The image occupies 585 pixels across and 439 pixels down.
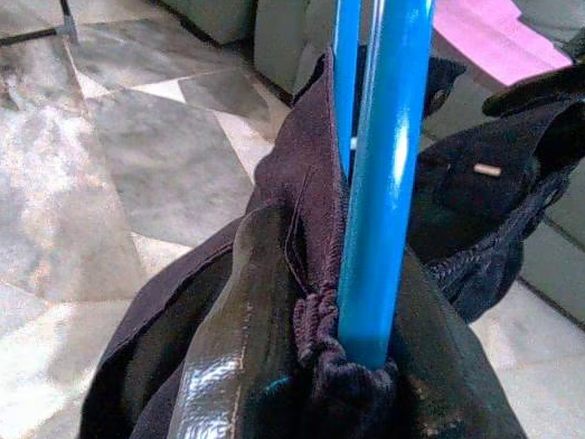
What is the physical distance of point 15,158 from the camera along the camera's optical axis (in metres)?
0.90

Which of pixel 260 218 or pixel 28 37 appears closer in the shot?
pixel 260 218

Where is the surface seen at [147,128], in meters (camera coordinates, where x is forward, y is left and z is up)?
(1.067, 0.349, 0.219)

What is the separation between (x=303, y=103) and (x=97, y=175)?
91.1 centimetres

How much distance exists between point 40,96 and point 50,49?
193mm

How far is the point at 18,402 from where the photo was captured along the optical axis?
644 millimetres

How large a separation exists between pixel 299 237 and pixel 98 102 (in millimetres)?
1128

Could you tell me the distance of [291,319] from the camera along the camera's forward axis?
0.06m

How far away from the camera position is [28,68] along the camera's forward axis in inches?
41.86

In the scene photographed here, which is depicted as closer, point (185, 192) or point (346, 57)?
point (346, 57)

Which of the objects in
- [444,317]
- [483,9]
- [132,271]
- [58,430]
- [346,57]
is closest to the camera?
[444,317]

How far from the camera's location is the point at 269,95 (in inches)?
51.78

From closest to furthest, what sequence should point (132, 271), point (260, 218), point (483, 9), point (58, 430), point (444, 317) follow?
1. point (444, 317)
2. point (260, 218)
3. point (58, 430)
4. point (132, 271)
5. point (483, 9)

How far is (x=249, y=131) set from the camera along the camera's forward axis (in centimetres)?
118.4

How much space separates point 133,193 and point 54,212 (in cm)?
15.5

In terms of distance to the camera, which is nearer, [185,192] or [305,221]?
[305,221]

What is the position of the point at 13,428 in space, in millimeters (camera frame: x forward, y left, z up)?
(624, 387, -290)

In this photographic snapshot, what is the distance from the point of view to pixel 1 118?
0.95 metres

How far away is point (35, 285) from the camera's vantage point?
75.7cm

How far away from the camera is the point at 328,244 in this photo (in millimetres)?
70

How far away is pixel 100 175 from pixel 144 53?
490 mm

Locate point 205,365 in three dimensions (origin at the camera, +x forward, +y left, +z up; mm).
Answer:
(61, 12, -20)

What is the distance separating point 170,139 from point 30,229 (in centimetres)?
37.7
